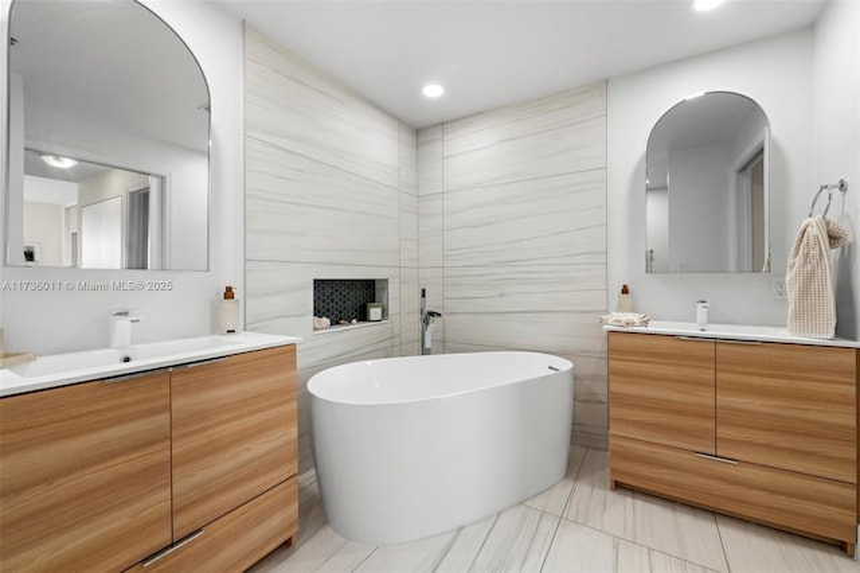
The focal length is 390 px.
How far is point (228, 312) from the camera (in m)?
1.761
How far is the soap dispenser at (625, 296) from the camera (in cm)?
238.9
